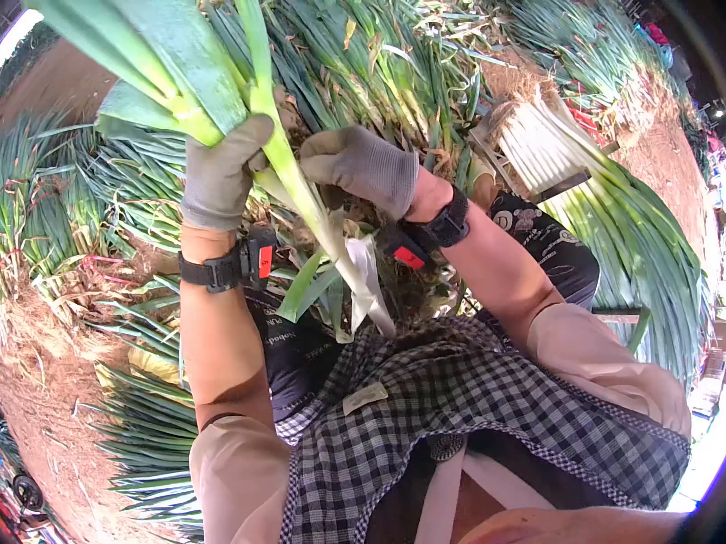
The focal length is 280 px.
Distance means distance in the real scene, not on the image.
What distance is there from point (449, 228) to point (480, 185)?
60.2 cm

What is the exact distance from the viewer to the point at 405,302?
65.4 centimetres

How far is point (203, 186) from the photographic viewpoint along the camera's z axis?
0.20 meters

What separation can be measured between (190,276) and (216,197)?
0.09 meters

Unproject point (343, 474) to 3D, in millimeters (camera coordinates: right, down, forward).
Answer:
(-12, 158, 174)

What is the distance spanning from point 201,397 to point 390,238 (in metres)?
0.27

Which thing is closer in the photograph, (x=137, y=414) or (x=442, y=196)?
(x=442, y=196)

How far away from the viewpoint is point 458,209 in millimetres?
251

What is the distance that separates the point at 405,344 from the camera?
0.43 m

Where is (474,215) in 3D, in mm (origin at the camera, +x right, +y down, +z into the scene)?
(113, -56, 259)

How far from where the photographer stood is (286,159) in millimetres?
223

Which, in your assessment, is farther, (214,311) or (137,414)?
(137,414)

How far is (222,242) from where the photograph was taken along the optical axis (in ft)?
0.79

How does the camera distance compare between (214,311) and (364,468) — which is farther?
(214,311)

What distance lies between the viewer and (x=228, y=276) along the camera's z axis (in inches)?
9.73

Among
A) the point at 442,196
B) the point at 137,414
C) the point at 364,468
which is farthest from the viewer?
the point at 137,414

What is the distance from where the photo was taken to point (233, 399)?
271 mm

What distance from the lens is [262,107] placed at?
0.616 feet

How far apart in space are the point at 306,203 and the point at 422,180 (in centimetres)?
11.0

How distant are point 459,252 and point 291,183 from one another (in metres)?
0.18

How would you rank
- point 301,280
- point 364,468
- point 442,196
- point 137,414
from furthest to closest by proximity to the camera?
point 137,414
point 301,280
point 442,196
point 364,468

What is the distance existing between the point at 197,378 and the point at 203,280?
113 mm

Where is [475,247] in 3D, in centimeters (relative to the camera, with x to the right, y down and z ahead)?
(11.8, -2.5, 27.4)
